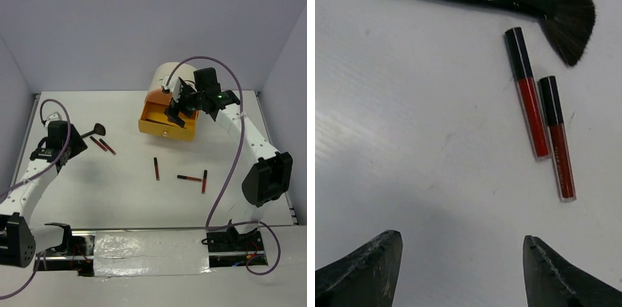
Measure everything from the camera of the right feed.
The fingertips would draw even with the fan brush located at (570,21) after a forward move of 21.6 cm.
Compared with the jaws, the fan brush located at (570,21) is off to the right.
